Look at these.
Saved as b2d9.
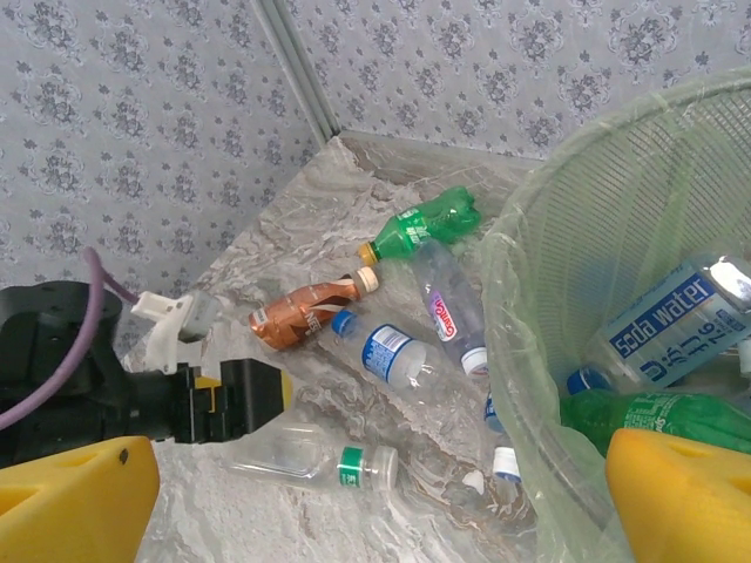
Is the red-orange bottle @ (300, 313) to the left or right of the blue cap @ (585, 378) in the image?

Left.

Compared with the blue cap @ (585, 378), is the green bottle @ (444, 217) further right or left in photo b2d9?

Left.

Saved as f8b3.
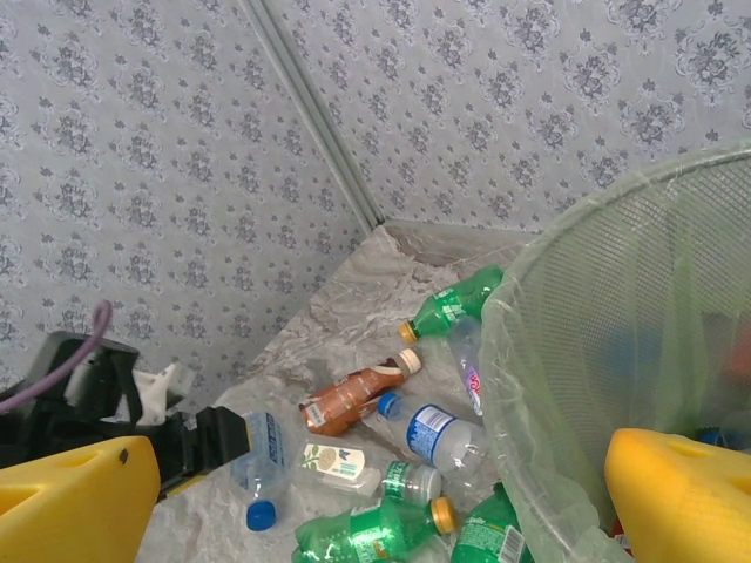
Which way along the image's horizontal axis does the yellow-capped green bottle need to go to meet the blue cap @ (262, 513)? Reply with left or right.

Left.

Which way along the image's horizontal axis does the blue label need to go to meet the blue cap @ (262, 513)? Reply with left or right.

Left.

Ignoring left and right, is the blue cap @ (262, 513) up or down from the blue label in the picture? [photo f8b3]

Down.

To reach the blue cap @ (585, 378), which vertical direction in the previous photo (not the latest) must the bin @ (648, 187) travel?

Down.

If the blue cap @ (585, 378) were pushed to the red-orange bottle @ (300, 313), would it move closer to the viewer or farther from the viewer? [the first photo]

Farther.

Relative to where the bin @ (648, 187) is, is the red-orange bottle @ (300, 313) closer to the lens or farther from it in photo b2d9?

Farther.

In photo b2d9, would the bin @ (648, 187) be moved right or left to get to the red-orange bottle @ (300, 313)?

Left.

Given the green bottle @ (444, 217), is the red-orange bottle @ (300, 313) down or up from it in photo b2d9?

Down.

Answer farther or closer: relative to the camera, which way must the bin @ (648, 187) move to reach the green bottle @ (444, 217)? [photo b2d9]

Farther.

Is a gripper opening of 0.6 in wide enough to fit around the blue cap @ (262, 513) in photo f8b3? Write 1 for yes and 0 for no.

0

